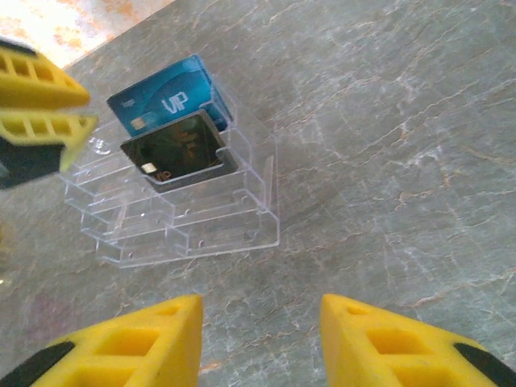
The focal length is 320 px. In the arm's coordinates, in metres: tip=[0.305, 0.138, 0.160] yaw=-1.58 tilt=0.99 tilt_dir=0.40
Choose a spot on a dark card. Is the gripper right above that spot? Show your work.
Dark card: pixel (181, 149)
Going straight down, the gripper lands at: (374, 321)
Gap right in the image: about -0.109 m
Gap up in the image: about 0.122 m
Image right, in the arm's axes = (cos(yaw), sin(yaw)) = (cos(-1.58), sin(-1.58)) = (-0.009, -1.000)
Image up, in the arm's axes = (-sin(yaw), cos(yaw)) = (1.000, -0.009)
Move = gap right * image right + gap up * image up = -0.109 * (-0.009, -1.000) + 0.122 * (1.000, -0.009) = (0.123, 0.108) m
Target = tip + move = (0.305, 0.138) + (0.123, 0.108) = (0.428, 0.246) m
Distance to move = sqrt(0.123^2 + 0.108^2) = 0.164 m
Lined up (within 0.02 m)? 0.164 >= 0.02, so no
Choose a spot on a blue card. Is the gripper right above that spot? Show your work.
Blue card: pixel (165, 101)
Going straight down, the gripper lands at: (374, 321)
Gap right in the image: about -0.107 m
Gap up in the image: about 0.151 m
Image right, in the arm's axes = (cos(yaw), sin(yaw)) = (cos(-1.58), sin(-1.58)) = (-0.009, -1.000)
Image up, in the arm's axes = (-sin(yaw), cos(yaw)) = (1.000, -0.009)
Move = gap right * image right + gap up * image up = -0.107 * (-0.009, -1.000) + 0.151 * (1.000, -0.009) = (0.152, 0.106) m
Target = tip + move = (0.305, 0.138) + (0.152, 0.106) = (0.457, 0.244) m
Distance to move = sqrt(0.152^2 + 0.106^2) = 0.185 m
Lined up (within 0.02 m)? 0.185 >= 0.02, so no
